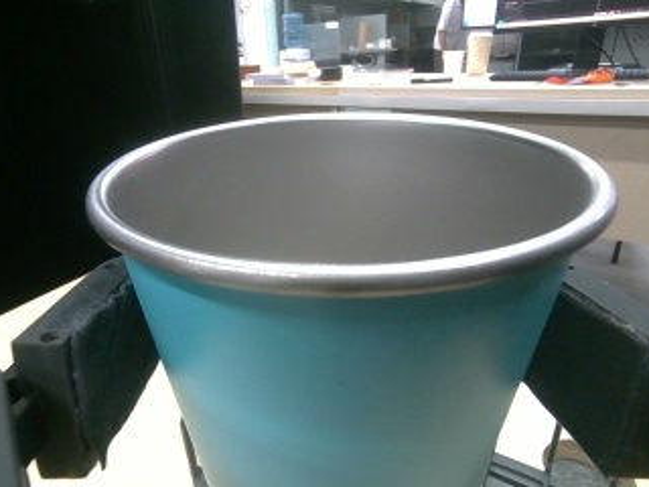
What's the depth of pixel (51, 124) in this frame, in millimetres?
That's 1089 millimetres.

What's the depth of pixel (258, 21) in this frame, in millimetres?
That's 4267 millimetres.

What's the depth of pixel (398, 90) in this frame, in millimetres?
That's 1477 millimetres.

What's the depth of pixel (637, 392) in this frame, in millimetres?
That's 69 millimetres.

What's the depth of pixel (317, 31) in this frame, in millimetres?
That's 4667 millimetres.

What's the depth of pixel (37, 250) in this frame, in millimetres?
That's 1113 millimetres.

